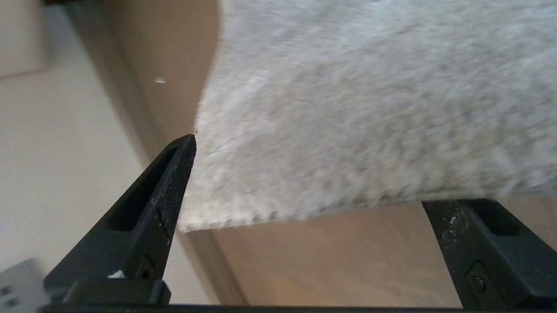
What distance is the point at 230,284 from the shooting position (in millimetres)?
655
